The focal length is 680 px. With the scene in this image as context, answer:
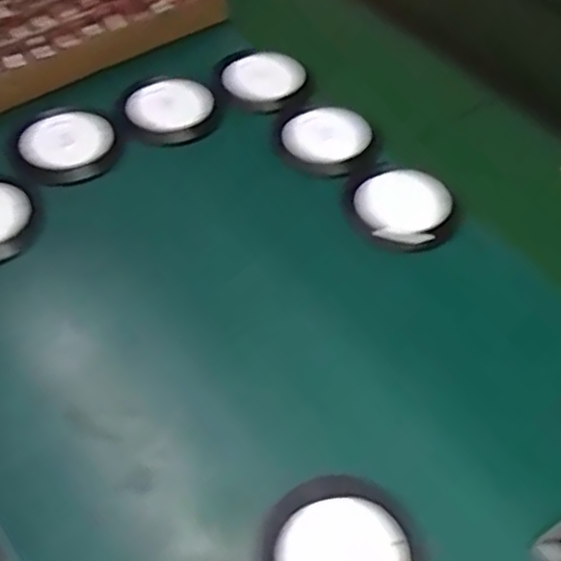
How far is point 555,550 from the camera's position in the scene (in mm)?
425

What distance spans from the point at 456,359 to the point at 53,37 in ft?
1.612

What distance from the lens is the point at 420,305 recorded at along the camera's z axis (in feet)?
1.994

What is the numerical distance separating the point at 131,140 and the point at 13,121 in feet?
0.385

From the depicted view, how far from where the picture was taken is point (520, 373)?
2.041 feet

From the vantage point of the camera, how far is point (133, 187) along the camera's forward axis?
59.0cm

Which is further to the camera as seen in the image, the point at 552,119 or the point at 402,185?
the point at 552,119

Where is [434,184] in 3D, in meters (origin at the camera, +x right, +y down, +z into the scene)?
(0.134, -0.084, 0.589)

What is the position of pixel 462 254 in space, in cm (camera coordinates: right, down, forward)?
(16.0, -2.3, 59.9)

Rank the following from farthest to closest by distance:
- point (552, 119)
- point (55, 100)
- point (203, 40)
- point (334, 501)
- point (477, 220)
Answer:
1. point (552, 119)
2. point (203, 40)
3. point (55, 100)
4. point (477, 220)
5. point (334, 501)

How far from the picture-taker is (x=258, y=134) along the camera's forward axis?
63.3 cm

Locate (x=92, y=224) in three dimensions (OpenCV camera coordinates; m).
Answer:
(-0.156, -0.047, 0.557)

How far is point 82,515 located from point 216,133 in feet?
1.172

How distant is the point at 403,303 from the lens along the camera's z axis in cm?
60.4

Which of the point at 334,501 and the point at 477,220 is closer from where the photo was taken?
the point at 334,501

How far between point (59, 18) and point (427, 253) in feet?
1.432

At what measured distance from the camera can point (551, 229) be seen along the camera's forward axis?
1.958 ft

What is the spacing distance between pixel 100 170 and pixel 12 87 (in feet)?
0.401

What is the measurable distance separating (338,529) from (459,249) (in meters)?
0.277

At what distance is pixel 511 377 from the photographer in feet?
2.044

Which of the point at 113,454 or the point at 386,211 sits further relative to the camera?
the point at 386,211

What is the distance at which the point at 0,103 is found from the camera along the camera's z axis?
0.633 m

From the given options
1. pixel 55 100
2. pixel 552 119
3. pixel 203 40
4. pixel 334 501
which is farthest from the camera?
pixel 552 119
